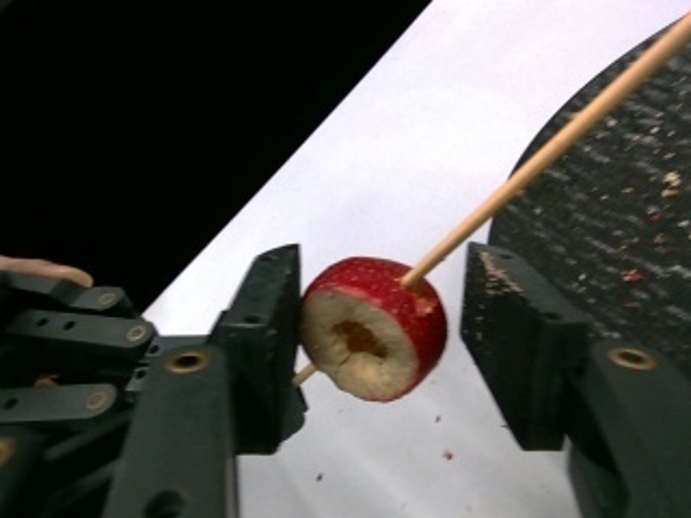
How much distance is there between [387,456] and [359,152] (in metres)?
0.255

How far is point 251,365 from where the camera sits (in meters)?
0.070

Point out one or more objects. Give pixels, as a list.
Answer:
- thin wooden skewer (566, 130)

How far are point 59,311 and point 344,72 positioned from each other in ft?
3.365

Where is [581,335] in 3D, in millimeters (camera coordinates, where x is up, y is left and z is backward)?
(-11, -35, -68)

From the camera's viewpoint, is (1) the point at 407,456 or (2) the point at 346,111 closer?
(1) the point at 407,456

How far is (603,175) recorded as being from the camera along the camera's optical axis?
0.175m

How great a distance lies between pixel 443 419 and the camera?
0.169m

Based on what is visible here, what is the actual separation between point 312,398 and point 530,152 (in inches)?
5.84

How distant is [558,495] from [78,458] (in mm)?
124

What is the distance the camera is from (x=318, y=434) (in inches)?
8.07

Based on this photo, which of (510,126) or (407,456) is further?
(510,126)

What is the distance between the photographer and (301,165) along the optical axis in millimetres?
440

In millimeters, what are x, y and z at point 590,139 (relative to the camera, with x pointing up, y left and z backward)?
(48, -98, -186)

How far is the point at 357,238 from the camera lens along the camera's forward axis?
29.1cm

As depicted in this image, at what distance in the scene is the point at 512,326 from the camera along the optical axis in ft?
0.253

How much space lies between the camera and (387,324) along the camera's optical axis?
0.279ft

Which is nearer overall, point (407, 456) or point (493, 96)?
point (407, 456)
